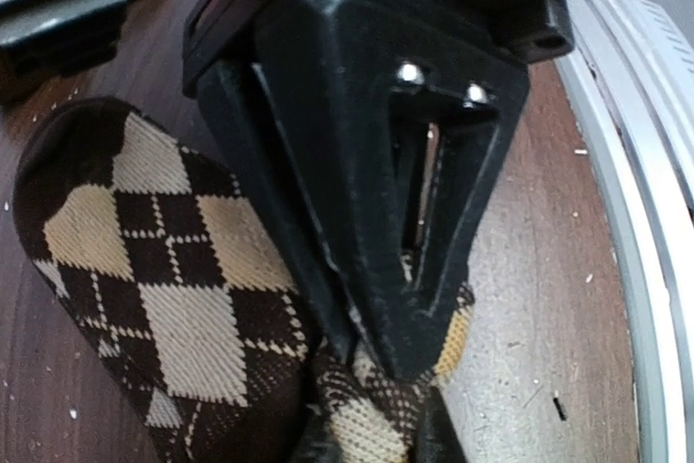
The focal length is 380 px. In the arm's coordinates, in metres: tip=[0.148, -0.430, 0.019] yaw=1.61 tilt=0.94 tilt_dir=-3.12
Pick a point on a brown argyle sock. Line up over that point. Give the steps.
Brown argyle sock: pixel (249, 359)
Spot straight below the gripper: (379, 403)
Gap right in the image ≈ -0.035 m
Gap up in the image ≈ 0.010 m
Image right, in the arm's axes = (cos(yaw), sin(yaw)) = (cos(1.61), sin(1.61)) = (-0.039, 0.999)
Image up, in the arm's axes = (-sin(yaw), cos(yaw)) = (-0.999, -0.039)
Move = gap right × image right + gap up × image up = -0.035 × (-0.039, 0.999) + 0.010 × (-0.999, -0.039) = (-0.009, -0.035) m
New position = tip + move = (0.148, -0.430) + (-0.009, -0.035) = (0.139, -0.465) m
Distance to move = √((-0.009)² + (-0.035)²) = 0.036 m
Lined up before moving (within 0.02 m)? 0.036 ≥ 0.02, so no
